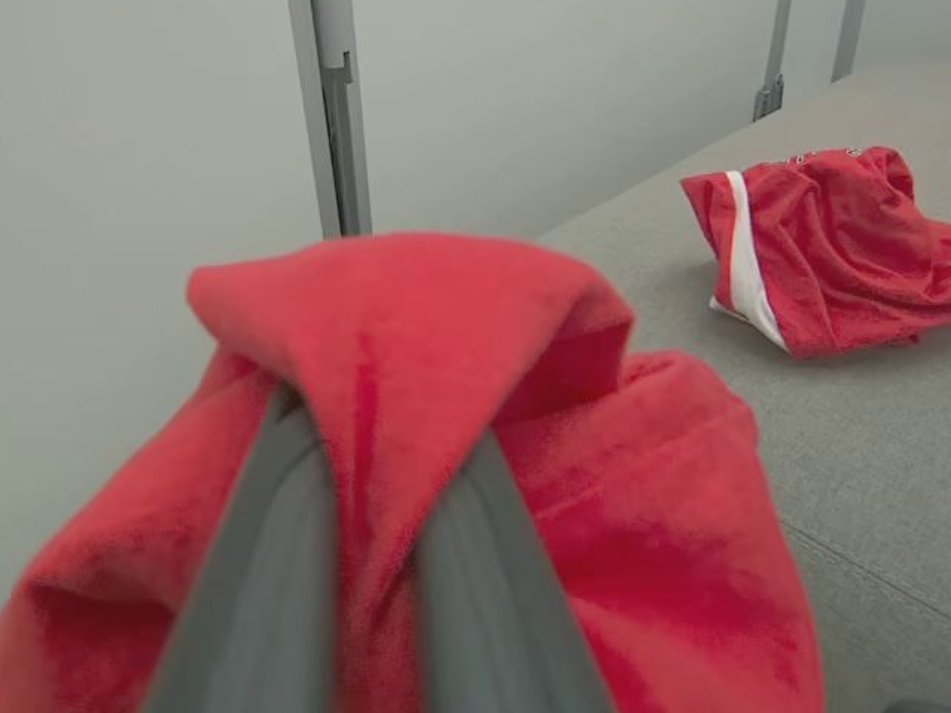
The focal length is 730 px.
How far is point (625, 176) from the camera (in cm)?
125.6
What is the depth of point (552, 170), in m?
1.100
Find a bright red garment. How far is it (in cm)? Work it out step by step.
Location: (844, 274)
Opposite edges: (829, 151), (867, 345)
Span in pixels = sqrt((867 - 829)^2 + (345 - 151)^2) = 198 px
True span: about 12.3 cm
Depth = focal length * true span / span in pixels = 730 * 12.3 / 198 = 45.3 cm
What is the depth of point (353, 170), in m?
0.836
